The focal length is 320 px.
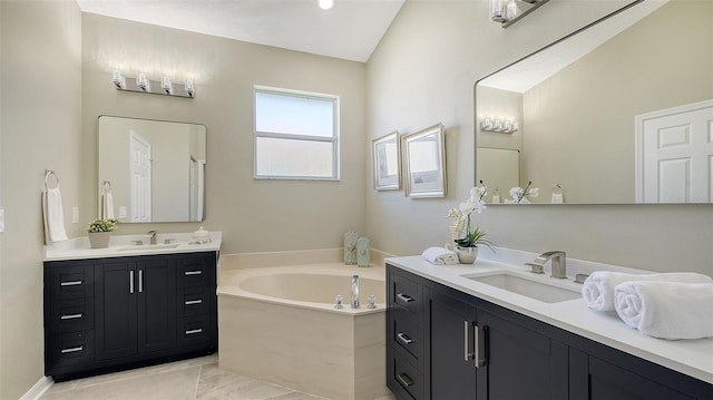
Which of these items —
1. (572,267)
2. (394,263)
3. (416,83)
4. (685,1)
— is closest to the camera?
(685,1)

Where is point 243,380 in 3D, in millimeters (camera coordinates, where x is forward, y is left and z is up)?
(2283, 815, -1300)

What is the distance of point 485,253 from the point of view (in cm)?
205

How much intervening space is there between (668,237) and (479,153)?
1.04m

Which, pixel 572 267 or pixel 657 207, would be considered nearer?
pixel 657 207

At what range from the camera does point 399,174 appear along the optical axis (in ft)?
9.82

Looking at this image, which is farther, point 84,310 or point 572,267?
point 84,310

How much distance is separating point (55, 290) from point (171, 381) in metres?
1.02

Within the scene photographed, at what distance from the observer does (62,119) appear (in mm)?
2387

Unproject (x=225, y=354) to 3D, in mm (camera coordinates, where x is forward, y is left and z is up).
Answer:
(2383, 984, -1164)

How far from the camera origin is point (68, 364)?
2227 millimetres

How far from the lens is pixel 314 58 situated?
3.48m

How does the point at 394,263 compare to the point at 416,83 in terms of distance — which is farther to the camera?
the point at 416,83

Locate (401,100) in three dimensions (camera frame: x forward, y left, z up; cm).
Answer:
(297, -42, 93)

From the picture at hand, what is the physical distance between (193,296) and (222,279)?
0.32 m

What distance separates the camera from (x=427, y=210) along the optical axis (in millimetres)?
2621

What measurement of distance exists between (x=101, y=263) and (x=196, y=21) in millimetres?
2240

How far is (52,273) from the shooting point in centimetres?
219

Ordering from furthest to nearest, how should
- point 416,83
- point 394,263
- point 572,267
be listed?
point 416,83, point 394,263, point 572,267

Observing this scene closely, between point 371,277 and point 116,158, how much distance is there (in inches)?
100

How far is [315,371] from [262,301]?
24.2 inches

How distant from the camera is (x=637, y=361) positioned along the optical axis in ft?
2.56

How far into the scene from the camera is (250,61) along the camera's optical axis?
3271mm
